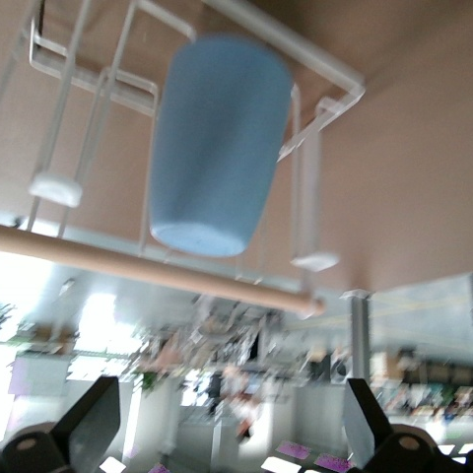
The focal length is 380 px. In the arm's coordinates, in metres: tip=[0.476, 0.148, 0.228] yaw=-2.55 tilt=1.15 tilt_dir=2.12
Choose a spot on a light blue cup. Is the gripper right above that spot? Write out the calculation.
Light blue cup: pixel (217, 149)
Spot straight below the gripper: (256, 103)
Error right in the picture: about -0.018 m
Error up in the picture: about 0.004 m
Picture right, in the arm's axes = (cos(yaw), sin(yaw)) = (cos(-2.55), sin(-2.55)) = (-0.830, -0.558)
Picture up, in the arm's axes = (-sin(yaw), cos(yaw)) = (0.558, -0.830)
Move = error right * picture right + error up * picture up = -0.018 * (-0.830, -0.558) + 0.004 * (0.558, -0.830) = (0.017, 0.007) m
Goal = tip + move = (0.476, 0.148) + (0.017, 0.007) = (0.493, 0.155) m
Distance to move = sqrt(0.017^2 + 0.007^2) = 0.018 m
Lined up (within 0.02 m)? 0.018 < 0.02, so yes
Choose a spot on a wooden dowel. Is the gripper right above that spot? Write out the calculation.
Wooden dowel: pixel (118, 261)
Spot straight below the gripper: (256, 103)
Error right in the picture: about -0.074 m
Error up in the picture: about -0.032 m
Picture right, in the arm's axes = (cos(yaw), sin(yaw)) = (cos(-2.55), sin(-2.55)) = (-0.830, -0.558)
Picture up, in the arm's axes = (-sin(yaw), cos(yaw)) = (0.558, -0.830)
Move = error right * picture right + error up * picture up = -0.074 * (-0.830, -0.558) + (-0.032) * (0.558, -0.830) = (0.044, 0.068) m
Goal = tip + move = (0.476, 0.148) + (0.044, 0.068) = (0.520, 0.216) m
Distance to move = sqrt(0.044^2 + 0.068^2) = 0.081 m
Lined up (within 0.02 m)? 0.081 >= 0.02, so no
